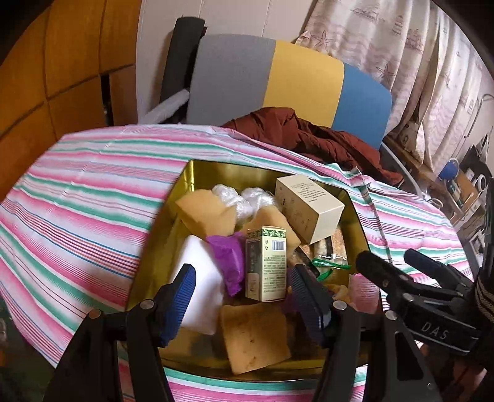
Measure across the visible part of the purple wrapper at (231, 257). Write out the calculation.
True size: about 5.5 cm
Endpoints: (223, 236), (243, 285)
Size in the image = sqrt((243 - 223)^2 + (285 - 236)^2) = 53 px
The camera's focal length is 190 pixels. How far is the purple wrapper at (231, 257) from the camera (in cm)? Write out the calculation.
Distance from the camera = focal length * true size / size in the image = 190 * 5.5 / 53 = 19.7 cm
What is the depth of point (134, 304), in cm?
14.5
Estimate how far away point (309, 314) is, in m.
0.078
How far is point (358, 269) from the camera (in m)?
0.124
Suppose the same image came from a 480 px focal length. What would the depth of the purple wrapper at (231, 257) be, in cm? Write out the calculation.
Distance from the camera = focal length * true size / size in the image = 480 * 5.5 / 53 = 49.8 cm
